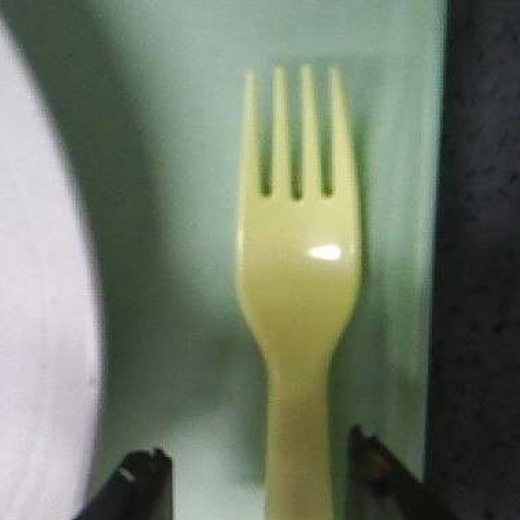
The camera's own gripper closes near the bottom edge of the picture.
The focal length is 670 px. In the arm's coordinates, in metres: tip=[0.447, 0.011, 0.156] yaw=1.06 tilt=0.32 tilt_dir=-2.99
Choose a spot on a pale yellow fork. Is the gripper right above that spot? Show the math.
Pale yellow fork: pixel (297, 266)
Where the gripper would land: (284, 449)
Gap right in the image ~ 0.003 m
Gap up in the image ~ 0.040 m
Image right, in the arm's axes = (cos(yaw), sin(yaw)) = (cos(1.06), sin(1.06)) = (0.489, 0.872)
Image up, in the arm's axes = (-sin(yaw), cos(yaw)) = (-0.872, 0.489)
Move = gap right * image right + gap up * image up = 0.003 * (0.489, 0.872) + 0.040 * (-0.872, 0.489) = (-0.033, 0.022) m
Target = tip + move = (0.447, 0.011) + (-0.033, 0.022) = (0.414, 0.033) m
Length of the move = sqrt((-0.033)**2 + 0.022**2) = 0.040 m
Lined up (within 0.02 m)? 0.040 >= 0.02, so no
